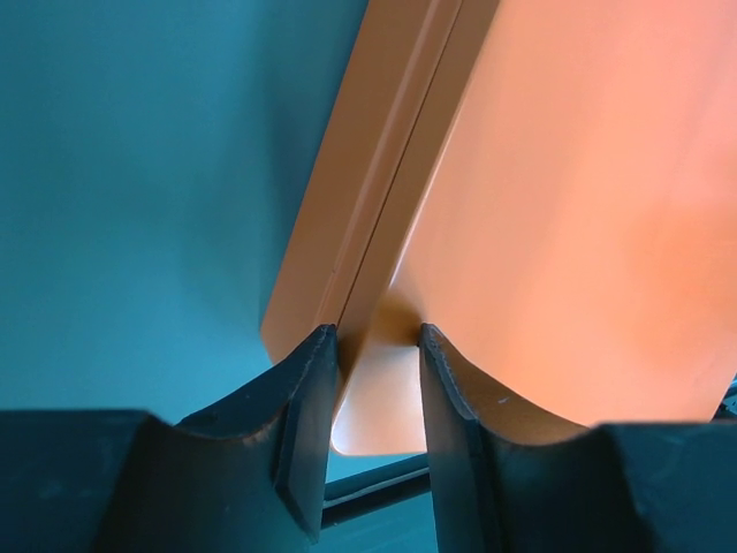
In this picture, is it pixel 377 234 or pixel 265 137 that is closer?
pixel 377 234

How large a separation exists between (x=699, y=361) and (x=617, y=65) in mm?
173

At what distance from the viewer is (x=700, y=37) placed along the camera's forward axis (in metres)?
0.15

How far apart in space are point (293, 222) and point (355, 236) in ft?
0.20

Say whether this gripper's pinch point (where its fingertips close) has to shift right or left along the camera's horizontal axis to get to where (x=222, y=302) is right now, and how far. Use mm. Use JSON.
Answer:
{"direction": "left", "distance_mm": 68}

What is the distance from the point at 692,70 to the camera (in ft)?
0.51

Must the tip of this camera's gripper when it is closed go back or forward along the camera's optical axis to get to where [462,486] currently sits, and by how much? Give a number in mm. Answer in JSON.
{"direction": "back", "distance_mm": 80}

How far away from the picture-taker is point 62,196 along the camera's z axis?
6.10 inches

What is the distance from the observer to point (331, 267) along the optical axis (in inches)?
6.13

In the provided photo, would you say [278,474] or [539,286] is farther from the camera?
[539,286]

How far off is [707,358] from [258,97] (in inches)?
10.14

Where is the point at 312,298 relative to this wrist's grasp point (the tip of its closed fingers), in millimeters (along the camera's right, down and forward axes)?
(-24, -11, 16)

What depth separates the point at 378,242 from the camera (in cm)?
13.7

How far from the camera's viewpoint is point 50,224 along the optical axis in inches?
6.17

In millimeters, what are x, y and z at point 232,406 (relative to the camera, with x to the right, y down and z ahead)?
(-26, 23, 81)

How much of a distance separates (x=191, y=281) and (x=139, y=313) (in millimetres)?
24

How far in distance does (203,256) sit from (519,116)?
13.2cm

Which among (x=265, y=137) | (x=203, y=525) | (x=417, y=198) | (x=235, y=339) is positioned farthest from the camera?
(x=235, y=339)

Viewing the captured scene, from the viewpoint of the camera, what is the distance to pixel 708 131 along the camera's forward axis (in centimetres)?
17.0

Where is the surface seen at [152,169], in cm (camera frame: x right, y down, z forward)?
(-8.2, -3.9, 16.4)

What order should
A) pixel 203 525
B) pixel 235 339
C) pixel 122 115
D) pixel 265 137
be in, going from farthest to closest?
pixel 235 339 > pixel 265 137 > pixel 122 115 > pixel 203 525

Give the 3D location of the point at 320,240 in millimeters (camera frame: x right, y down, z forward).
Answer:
(-20, -14, 167)

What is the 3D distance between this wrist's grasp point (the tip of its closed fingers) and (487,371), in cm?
4.4

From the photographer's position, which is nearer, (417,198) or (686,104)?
(417,198)

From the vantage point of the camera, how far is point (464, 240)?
13.7 centimetres

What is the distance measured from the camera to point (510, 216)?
142 mm

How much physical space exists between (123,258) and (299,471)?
0.431 feet
